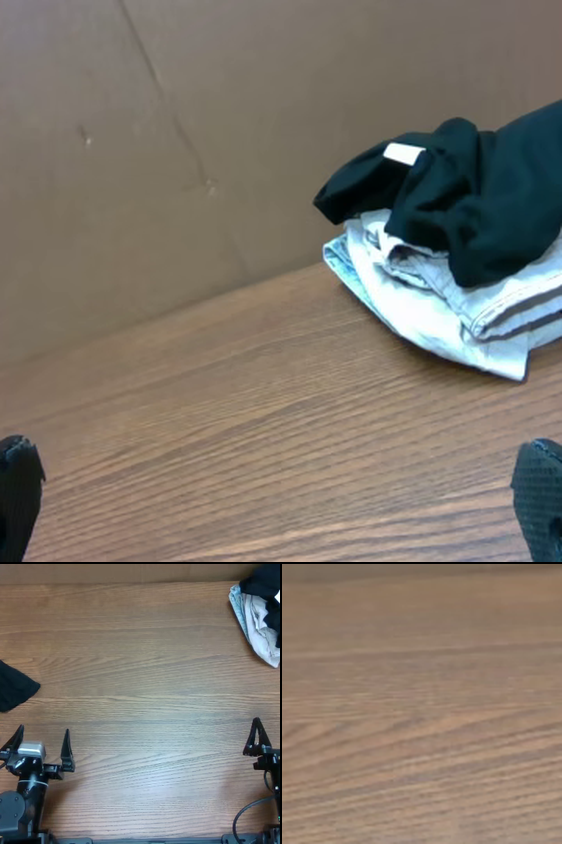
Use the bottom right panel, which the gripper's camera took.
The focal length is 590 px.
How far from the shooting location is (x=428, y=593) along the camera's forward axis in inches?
23.11

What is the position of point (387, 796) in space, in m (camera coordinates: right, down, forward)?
(-0.021, 0.054, 0.349)

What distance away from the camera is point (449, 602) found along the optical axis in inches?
22.58

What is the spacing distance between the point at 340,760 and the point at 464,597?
0.891ft

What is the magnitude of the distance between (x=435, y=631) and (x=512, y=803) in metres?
0.211

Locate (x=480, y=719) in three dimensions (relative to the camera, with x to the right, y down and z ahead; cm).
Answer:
(3.9, 1.0, 41.9)

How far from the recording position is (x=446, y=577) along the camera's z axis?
24.58 inches

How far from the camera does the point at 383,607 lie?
0.554 meters

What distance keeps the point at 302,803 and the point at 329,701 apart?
0.103 meters

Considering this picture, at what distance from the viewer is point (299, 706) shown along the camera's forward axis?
41.5cm

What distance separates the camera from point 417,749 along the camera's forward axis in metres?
0.386

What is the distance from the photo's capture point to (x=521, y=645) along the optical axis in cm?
50.9

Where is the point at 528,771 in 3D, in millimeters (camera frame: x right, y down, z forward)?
(64, 41, 379)

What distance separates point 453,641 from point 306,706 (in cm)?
15.4

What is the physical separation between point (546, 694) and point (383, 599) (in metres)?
0.199

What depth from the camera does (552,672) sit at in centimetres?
47.6

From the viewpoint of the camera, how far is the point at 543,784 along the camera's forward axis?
0.370 m
